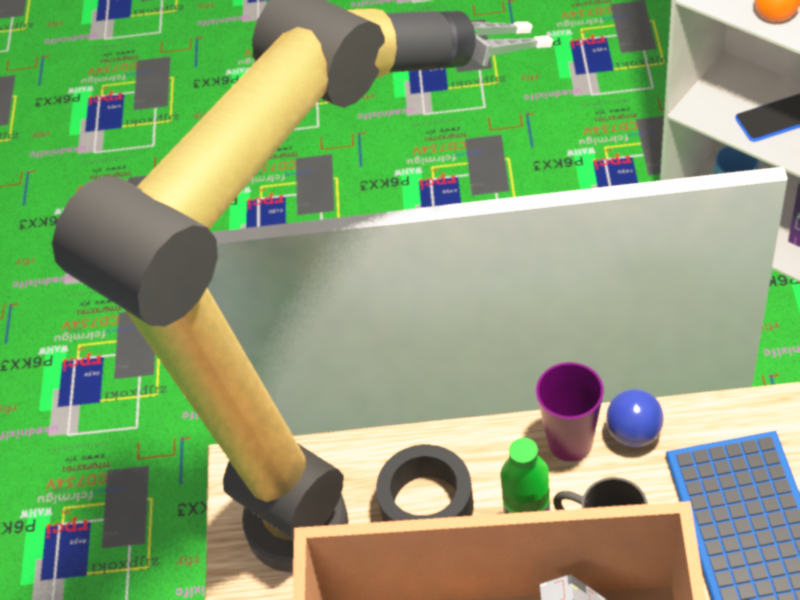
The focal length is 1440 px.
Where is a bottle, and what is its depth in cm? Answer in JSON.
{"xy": [524, 479], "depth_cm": 151.2}
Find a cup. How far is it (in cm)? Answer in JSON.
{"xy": [570, 399], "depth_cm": 166.7}
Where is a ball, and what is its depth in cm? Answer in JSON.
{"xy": [634, 418], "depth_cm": 162.9}
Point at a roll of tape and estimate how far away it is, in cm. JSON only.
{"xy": [422, 467], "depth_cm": 166.3}
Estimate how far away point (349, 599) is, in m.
1.574
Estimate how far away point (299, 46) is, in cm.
136.8
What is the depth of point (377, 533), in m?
1.454
